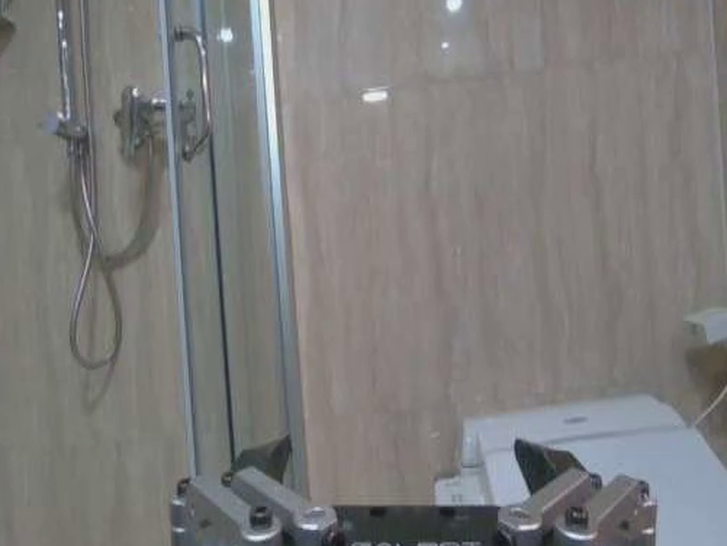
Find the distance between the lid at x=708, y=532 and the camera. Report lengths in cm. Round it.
Roughly 61 centimetres
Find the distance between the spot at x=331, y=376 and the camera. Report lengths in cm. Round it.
Roughly 115 centimetres
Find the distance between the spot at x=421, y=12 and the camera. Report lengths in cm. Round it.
Roughly 121 centimetres
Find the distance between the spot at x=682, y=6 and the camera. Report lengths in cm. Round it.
Roughly 115 centimetres
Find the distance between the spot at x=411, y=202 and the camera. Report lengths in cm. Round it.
Roughly 117 centimetres
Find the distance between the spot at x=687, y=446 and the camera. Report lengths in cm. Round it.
Roughly 77 centimetres
